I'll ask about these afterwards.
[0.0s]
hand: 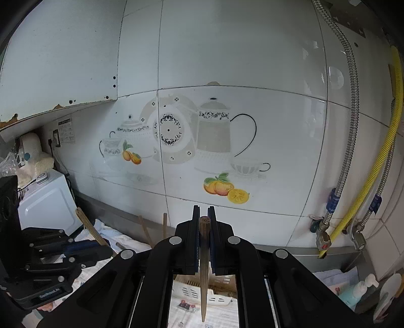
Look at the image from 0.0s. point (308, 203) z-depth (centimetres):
27.5
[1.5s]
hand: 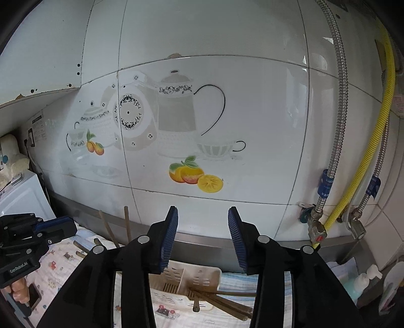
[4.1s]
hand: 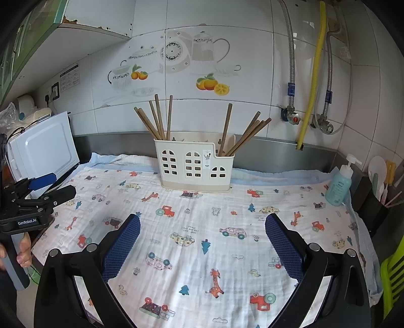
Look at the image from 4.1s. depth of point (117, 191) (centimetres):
40.5
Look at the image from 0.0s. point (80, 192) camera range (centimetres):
56.3
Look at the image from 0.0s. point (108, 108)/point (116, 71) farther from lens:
point (108, 108)
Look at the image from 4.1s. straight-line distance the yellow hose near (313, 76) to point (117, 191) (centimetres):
66.5
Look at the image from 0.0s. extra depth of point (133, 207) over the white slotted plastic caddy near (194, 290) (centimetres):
20.4
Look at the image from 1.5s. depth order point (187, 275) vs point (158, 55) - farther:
point (187, 275)
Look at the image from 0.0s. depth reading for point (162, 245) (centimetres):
7.3
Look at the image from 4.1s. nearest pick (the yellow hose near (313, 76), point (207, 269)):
point (207, 269)
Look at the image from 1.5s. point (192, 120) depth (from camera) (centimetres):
23.6
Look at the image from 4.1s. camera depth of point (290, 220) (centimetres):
31.5
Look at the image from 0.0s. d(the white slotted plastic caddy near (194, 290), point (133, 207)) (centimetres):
31.4
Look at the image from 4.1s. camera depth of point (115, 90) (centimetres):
44.5
